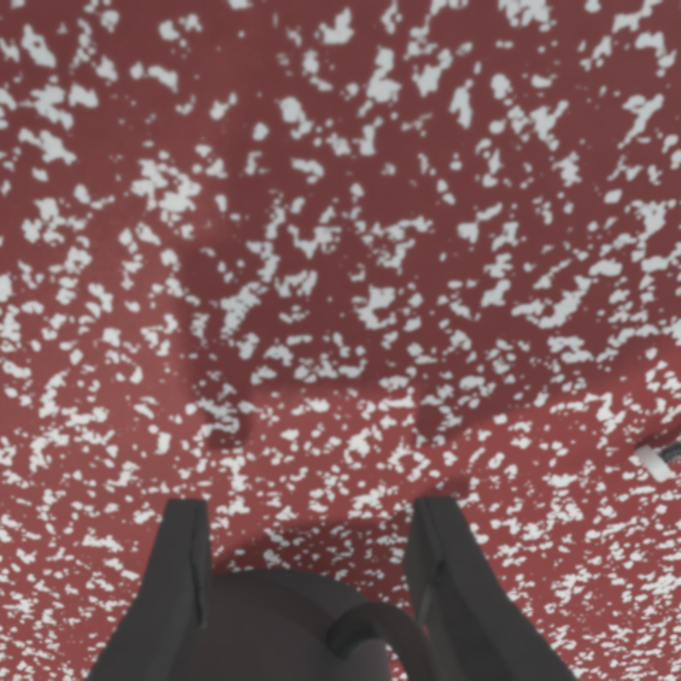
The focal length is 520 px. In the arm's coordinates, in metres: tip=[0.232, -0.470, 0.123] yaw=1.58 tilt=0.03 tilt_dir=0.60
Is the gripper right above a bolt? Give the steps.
Bolt: pixel (678, 449)
Going straight down, the gripper lands at: (299, 442)
Error right in the image ~ 0.101 m
Error up in the image ~ 0.001 m
Image right, in the arm's axes = (cos(yaw), sin(yaw)) = (cos(1.58), sin(1.58)) = (-0.009, 1.000)
Image up, in the arm's axes = (-sin(yaw), cos(yaw)) = (-1.000, -0.009)
Move = error right * image right + error up * image up = 0.101 * (-0.009, 1.000) + 0.001 * (-1.000, -0.009) = (-0.002, 0.101) m
New position = tip + move = (0.232, -0.470) + (-0.002, 0.101) = (0.230, -0.369) m
Length of the move = sqrt((-0.002)**2 + 0.101**2) = 0.101 m
Lined up (within 0.02 m)? 0.101 >= 0.02, so no
